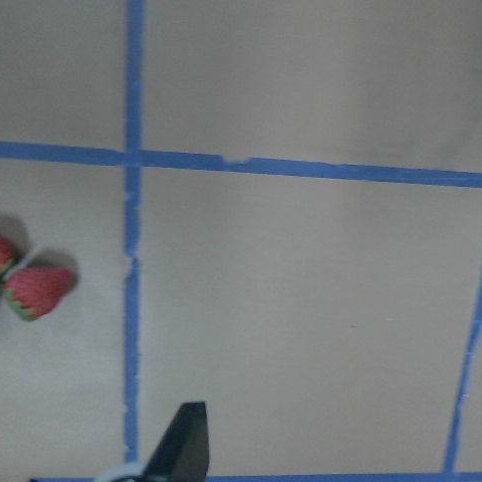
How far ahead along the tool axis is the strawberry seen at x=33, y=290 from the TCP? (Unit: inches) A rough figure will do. around 4 in
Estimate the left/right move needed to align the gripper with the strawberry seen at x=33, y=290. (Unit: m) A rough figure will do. 0.18 m left
